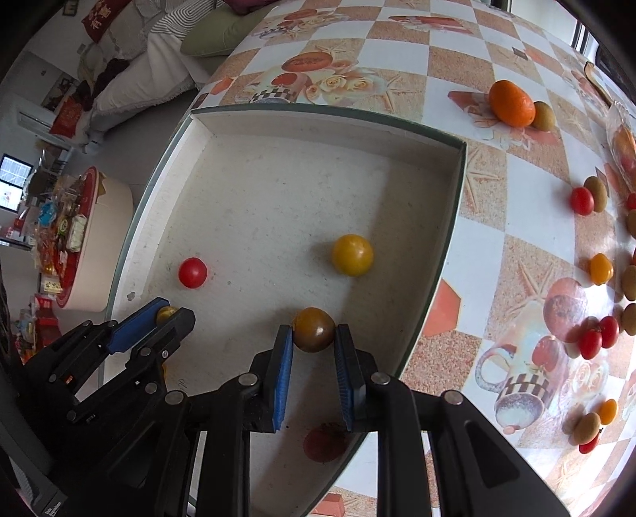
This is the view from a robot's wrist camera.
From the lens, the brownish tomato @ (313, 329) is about 0.113 m away.
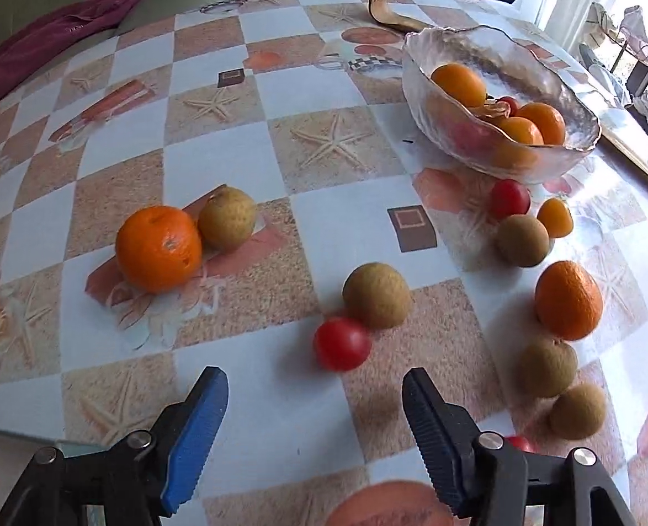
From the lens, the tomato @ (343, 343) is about 0.116 m away.
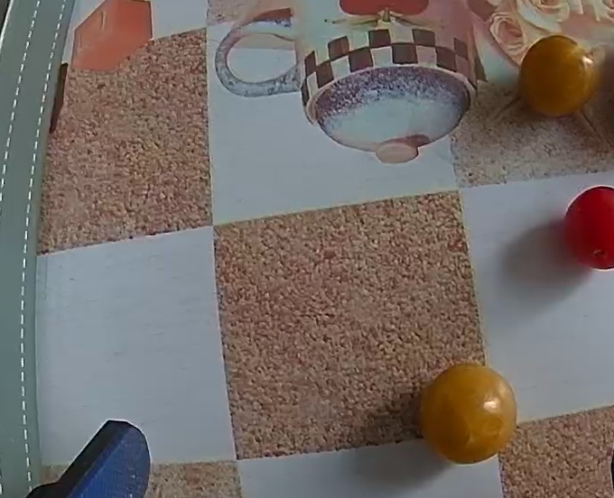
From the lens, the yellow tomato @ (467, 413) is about 0.113 m away.
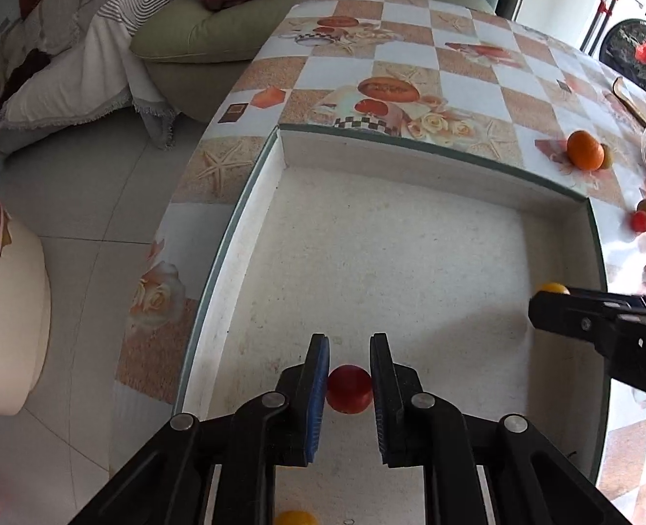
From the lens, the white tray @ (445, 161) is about 0.159 m away.
